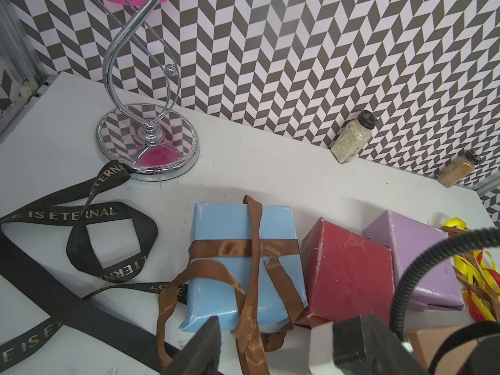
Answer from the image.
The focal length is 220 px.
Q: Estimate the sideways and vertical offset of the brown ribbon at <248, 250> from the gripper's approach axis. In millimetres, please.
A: Move the gripper 33 millimetres left and 99 millimetres down.
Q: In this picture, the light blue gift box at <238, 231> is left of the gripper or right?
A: Looks like left.
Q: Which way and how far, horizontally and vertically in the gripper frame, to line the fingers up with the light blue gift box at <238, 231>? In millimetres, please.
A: Go 46 millimetres left and 83 millimetres down.
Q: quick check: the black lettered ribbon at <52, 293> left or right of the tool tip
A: left
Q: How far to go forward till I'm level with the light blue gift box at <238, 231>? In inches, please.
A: Roughly 6.6 inches ahead of the tips.
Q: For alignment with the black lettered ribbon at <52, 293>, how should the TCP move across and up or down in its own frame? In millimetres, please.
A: It's 250 millimetres left and 117 millimetres down.
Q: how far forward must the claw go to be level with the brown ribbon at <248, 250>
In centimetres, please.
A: Looks like 15.2 centimetres.
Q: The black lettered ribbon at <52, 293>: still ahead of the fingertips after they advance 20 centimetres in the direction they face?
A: no
